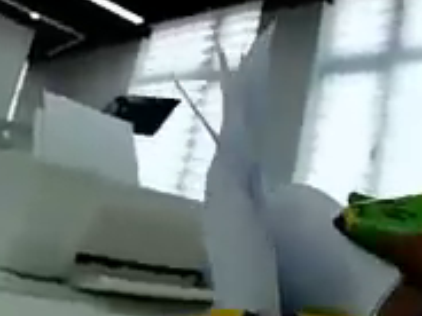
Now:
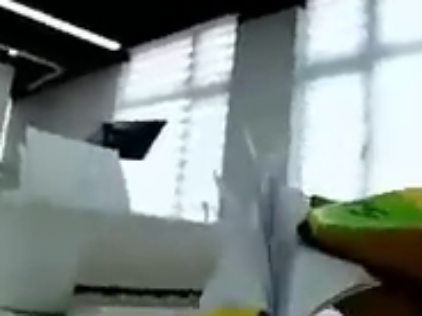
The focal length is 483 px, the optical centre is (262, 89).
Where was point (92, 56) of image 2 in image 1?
[114, 27]
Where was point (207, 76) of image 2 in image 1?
[226, 60]
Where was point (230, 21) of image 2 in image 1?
[254, 8]
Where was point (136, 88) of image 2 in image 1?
[155, 64]
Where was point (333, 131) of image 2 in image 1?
[347, 128]
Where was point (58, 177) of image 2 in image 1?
[70, 145]
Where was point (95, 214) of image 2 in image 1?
[103, 185]
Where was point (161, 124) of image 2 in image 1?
[175, 103]
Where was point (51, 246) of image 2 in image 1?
[60, 212]
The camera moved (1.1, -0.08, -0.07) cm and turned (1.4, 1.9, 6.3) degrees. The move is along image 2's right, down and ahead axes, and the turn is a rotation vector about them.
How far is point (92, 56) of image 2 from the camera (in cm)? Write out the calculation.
In image 1: (114, 27)
Lens distortion: too large to triangulate
Depth: about 538.5 cm
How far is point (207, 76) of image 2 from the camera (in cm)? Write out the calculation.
In image 1: (226, 60)
Lens distortion: small
Without the rotation = (226, 60) rotated by (-1.4, -1.9, -6.3) degrees = (208, 77)
Parallax in x = 208 - 207 = 1 px, too small to triangulate
Depth: about 411.5 cm
